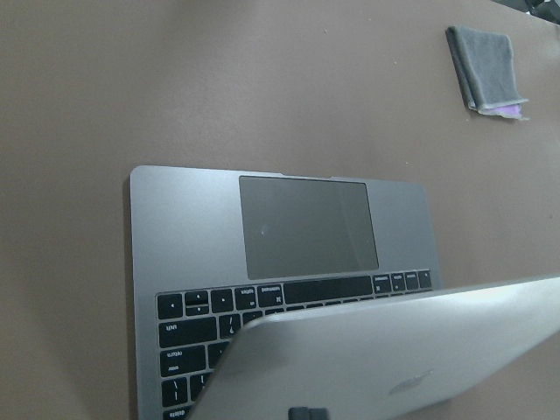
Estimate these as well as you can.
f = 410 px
Of the two, the spot at pixel (41,401) and the spot at pixel (186,42), the one nearest the camera is the spot at pixel (41,401).
The camera sees the spot at pixel (284,207) at a depth of 35 cm.
The spot at pixel (111,204) is at a depth of 29 cm.
Along the camera's viewing axis, the spot at pixel (149,294) is 28 cm out.
From the lens, the spot at pixel (430,139) is about 48 cm away.
